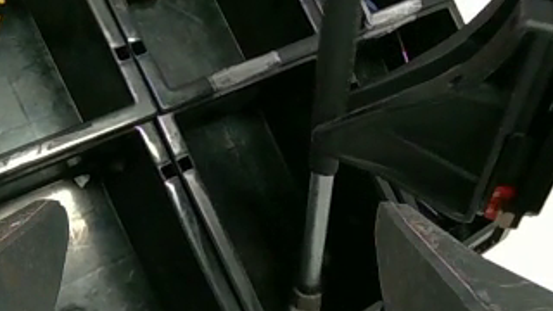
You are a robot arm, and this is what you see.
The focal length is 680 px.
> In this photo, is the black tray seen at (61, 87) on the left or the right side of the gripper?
left
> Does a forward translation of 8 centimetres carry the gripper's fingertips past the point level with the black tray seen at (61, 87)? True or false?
false
